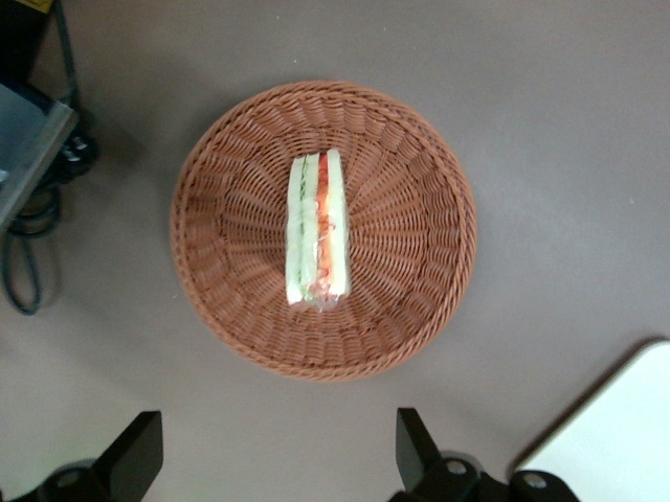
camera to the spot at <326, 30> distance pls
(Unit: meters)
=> Roughly 0.390m.
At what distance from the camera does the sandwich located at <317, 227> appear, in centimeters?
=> Roughly 34.9cm.
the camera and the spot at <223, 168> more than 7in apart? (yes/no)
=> Yes.
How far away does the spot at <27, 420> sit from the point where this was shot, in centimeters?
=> Roughly 51.5cm.
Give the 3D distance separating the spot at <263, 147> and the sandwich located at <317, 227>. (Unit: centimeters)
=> Roughly 11.6cm.
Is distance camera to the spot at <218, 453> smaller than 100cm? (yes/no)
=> Yes.
